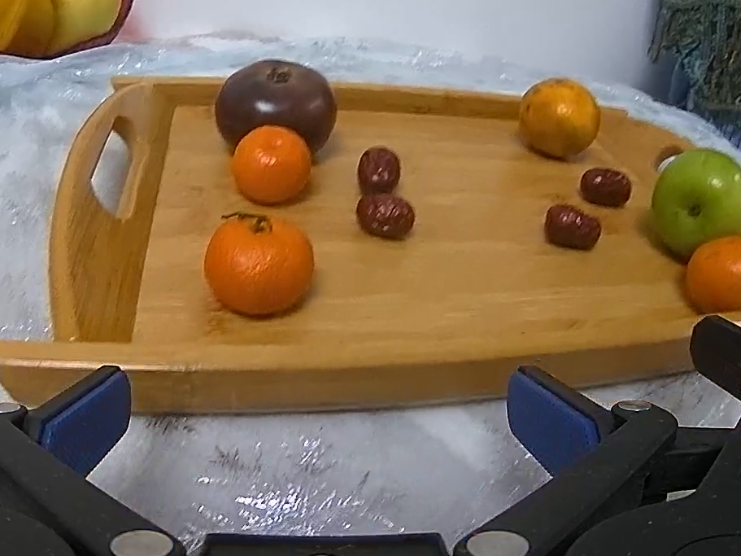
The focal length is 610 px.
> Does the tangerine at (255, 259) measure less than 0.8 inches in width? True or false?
false
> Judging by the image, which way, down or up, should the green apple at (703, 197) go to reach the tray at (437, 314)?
down
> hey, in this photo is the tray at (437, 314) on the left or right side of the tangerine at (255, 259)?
right
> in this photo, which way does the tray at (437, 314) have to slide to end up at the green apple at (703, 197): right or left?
right
